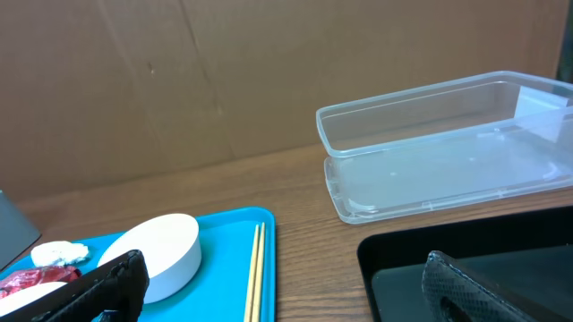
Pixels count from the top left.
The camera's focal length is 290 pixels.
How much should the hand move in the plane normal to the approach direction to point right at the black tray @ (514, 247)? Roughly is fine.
Right 0.23 m and down 0.13 m.
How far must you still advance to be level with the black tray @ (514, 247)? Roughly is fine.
0.16 m.
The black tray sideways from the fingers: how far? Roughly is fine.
Right 0.23 m.
